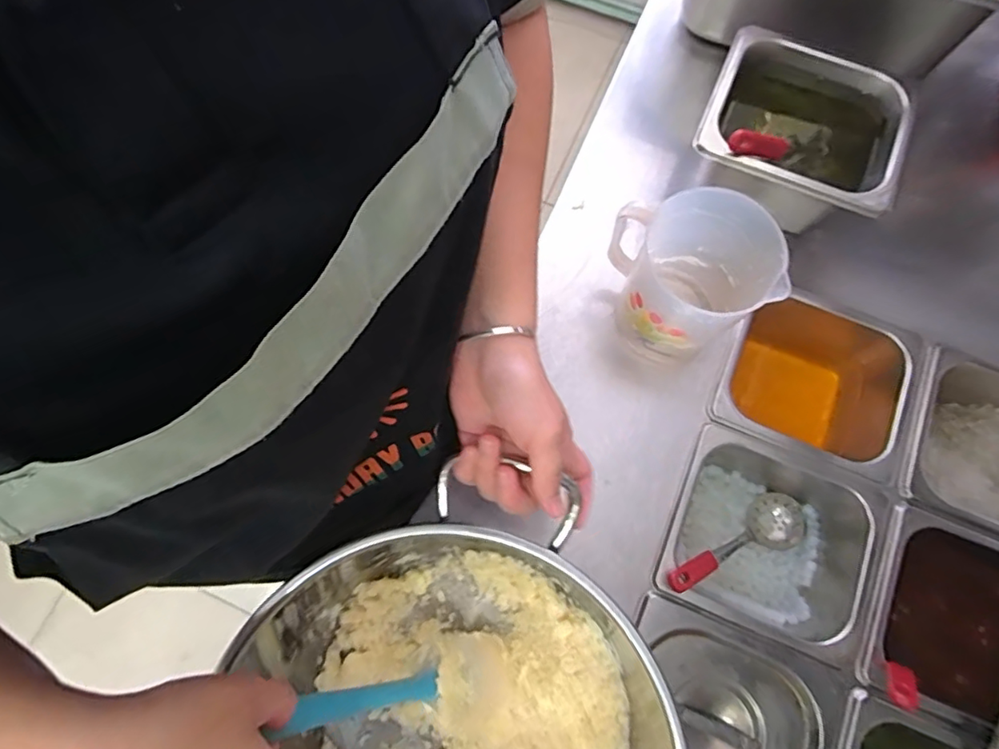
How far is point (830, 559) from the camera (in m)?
0.47
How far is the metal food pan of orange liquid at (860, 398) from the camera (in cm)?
56.6
